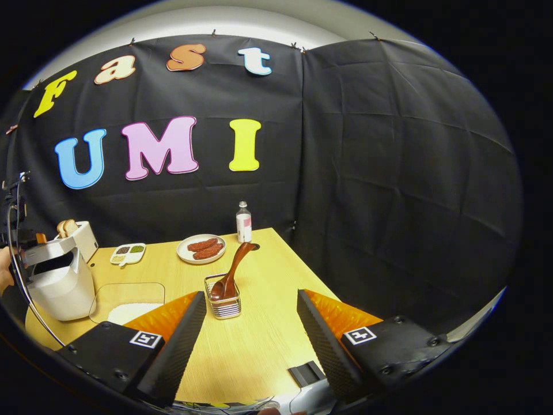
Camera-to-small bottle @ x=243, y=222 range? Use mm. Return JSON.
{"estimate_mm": 707}
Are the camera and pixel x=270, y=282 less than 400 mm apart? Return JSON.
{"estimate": false}
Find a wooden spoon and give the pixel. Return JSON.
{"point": [234, 268]}
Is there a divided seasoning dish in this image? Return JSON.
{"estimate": true}
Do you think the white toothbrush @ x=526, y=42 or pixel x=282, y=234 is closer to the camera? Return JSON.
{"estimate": null}
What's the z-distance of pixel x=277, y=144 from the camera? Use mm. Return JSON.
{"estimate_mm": 941}
